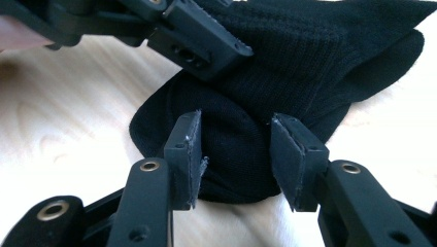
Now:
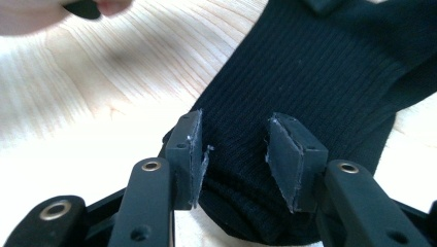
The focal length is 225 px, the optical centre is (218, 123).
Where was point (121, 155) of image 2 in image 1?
[26, 154]
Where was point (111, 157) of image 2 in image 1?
[14, 157]
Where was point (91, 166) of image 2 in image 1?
out of view
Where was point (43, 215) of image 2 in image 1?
on the gripper
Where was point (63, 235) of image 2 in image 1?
on the gripper
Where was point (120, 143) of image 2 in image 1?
[26, 140]
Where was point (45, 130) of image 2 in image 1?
out of view
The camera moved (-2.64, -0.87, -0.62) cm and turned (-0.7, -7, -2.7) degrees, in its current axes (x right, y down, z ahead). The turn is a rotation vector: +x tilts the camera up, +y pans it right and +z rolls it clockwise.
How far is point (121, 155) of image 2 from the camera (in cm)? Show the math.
Match in image 1: (26, 154)
Lens distortion: small
Corrected for the turn = (26, 154) rotated by (0.7, 7, 2.7) degrees = (68, 141)
Disparity in x = 68 - 121 = -53 px
Pixels from centre = 68 - 218 = -150 px
Depth = (focal length × move right - pixels from centre × move ahead) / disparity = (225 × (-2.64) - (-150) × (-0.62)) / (-53) = (-594 - 93) / (-53) = -687 / (-53) = 13.0 cm
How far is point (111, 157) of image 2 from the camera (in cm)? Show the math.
Match in image 1: (14, 157)
Lens distortion: small
Corrected for the turn = (14, 157) rotated by (0.7, 7, 2.7) degrees = (58, 143)
Disparity in x = 58 - 111 = -53 px
Pixels from centre = 58 - 218 = -160 px
Depth = (focal length × move right - pixels from centre × move ahead) / disparity = (225 × (-2.64) - (-160) × (-0.62)) / (-53) = (-594 - 99.2) / (-53) = -693.2 / (-53) = 13.1 cm
